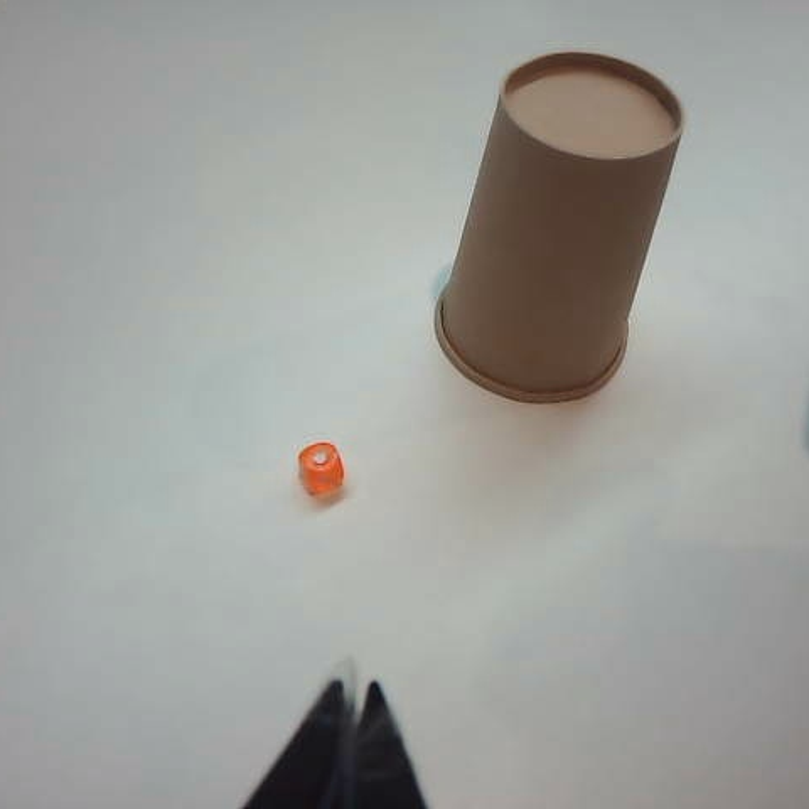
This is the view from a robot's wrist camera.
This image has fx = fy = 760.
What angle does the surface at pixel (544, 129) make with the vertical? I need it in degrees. 82 deg
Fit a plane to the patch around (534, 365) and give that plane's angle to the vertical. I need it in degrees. 7 deg
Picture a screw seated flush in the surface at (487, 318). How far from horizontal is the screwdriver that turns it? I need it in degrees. 6 deg
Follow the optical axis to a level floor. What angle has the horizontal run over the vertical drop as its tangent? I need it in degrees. 37 deg
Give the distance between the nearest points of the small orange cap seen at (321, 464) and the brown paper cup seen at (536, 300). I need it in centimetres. 6.0 cm
